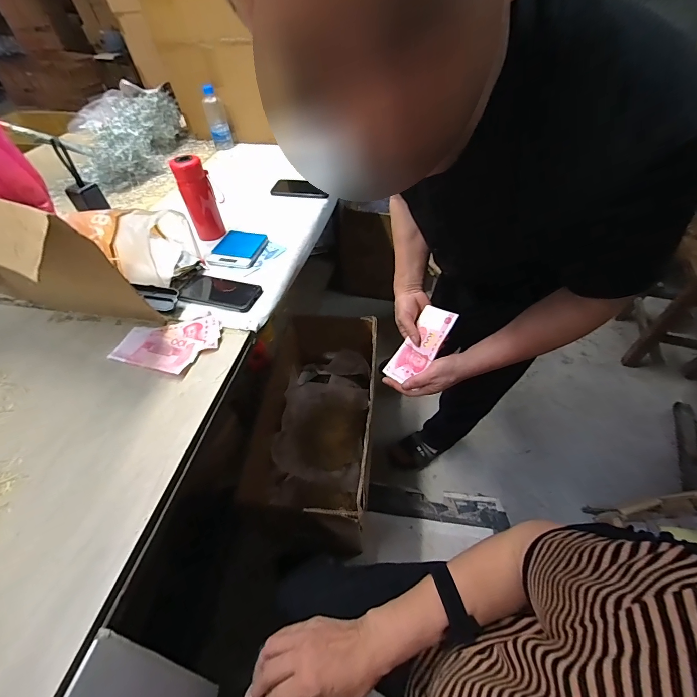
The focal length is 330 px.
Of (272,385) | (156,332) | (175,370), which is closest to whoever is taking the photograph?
(175,370)

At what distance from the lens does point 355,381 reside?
1275 millimetres

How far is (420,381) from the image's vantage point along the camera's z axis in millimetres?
579

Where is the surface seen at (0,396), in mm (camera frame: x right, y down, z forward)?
(-582, 80, 554)

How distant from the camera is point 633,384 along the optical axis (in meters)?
1.410

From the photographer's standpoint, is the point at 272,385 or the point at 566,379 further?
the point at 566,379

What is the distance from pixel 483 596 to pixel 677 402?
1.520 metres

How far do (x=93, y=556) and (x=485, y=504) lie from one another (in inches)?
42.30

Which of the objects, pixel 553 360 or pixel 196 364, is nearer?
pixel 196 364

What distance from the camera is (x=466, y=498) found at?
1.129 m

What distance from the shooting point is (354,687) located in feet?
1.077

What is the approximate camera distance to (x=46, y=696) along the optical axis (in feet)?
1.078

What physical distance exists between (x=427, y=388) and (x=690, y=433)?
1.388m

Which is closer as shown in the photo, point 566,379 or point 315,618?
point 315,618

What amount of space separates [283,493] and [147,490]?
2.145ft

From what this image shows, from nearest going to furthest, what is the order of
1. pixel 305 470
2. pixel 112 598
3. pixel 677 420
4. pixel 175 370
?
pixel 112 598 → pixel 175 370 → pixel 305 470 → pixel 677 420

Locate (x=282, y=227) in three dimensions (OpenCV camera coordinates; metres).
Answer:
(-0.173, -0.317, 0.872)

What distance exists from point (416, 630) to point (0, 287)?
100.3 centimetres

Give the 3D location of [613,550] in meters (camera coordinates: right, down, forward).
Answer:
(0.202, 0.154, 0.253)

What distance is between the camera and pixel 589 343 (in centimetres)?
157.3

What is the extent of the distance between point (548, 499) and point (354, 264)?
47.87 inches

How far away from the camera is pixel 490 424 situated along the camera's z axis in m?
1.267

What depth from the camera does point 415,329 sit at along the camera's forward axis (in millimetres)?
633
